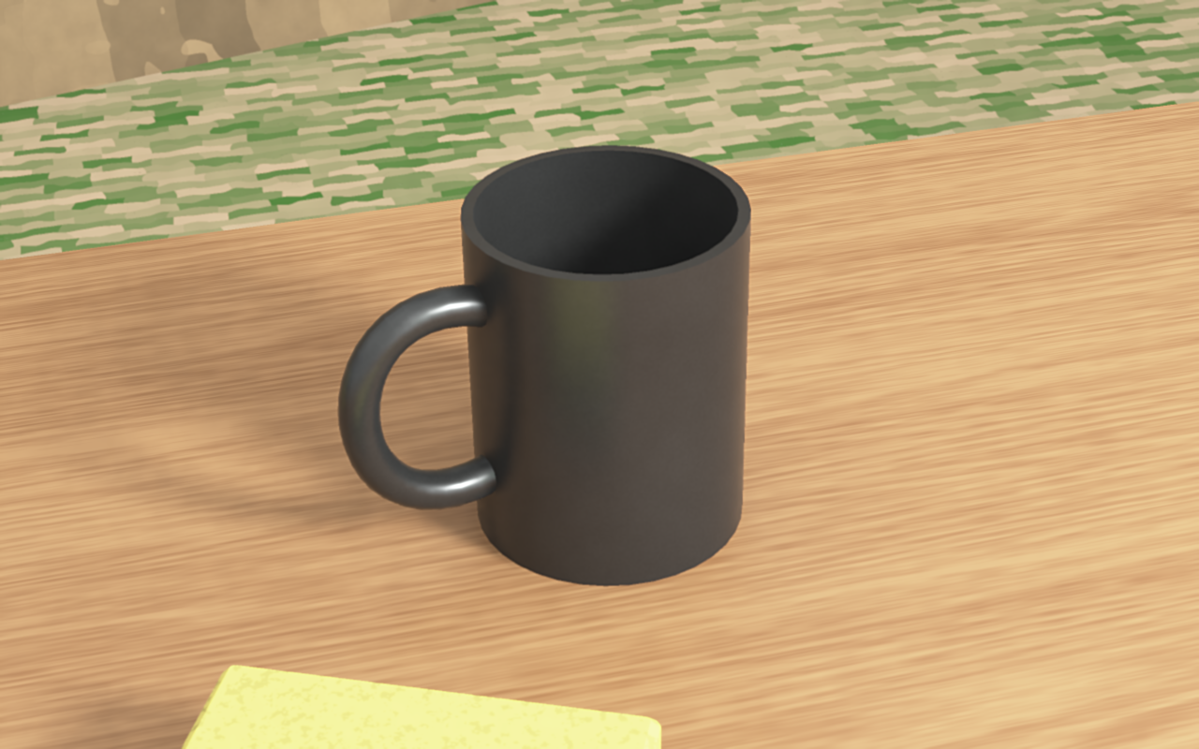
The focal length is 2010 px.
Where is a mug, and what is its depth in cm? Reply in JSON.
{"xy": [584, 365], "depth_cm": 46.2}
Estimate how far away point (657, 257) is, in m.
0.519
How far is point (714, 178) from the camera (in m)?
0.493
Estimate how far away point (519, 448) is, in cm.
48.3
